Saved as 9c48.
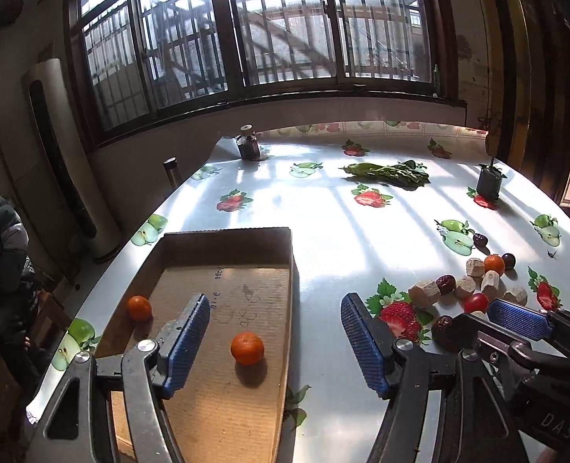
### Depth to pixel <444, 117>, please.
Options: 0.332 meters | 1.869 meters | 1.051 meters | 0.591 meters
1.051 meters

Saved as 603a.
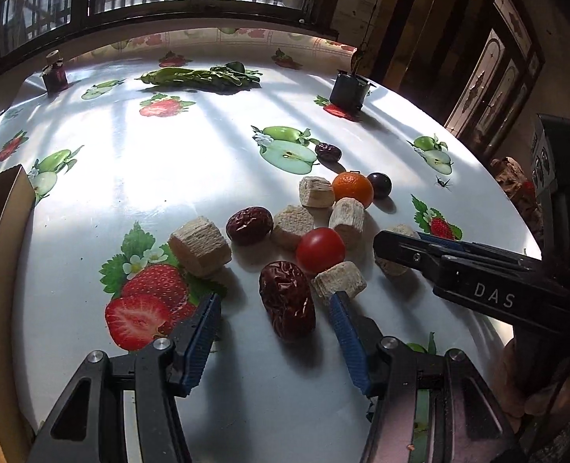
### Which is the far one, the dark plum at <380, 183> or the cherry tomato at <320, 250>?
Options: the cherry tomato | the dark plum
the dark plum

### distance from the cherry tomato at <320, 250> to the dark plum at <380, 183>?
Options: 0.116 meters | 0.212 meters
0.116 meters

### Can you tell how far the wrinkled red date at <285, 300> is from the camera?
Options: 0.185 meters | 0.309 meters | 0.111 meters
0.111 meters

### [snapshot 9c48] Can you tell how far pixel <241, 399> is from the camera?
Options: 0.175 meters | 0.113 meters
0.175 meters

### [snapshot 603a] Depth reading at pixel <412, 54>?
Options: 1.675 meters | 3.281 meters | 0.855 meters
0.855 meters

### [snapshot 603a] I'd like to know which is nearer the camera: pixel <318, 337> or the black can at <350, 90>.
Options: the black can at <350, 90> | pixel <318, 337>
pixel <318, 337>

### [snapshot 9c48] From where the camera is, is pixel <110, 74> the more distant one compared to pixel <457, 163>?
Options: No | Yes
Yes

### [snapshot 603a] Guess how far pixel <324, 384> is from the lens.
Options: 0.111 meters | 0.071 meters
0.111 meters

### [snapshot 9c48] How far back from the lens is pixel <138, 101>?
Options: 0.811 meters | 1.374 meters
1.374 meters

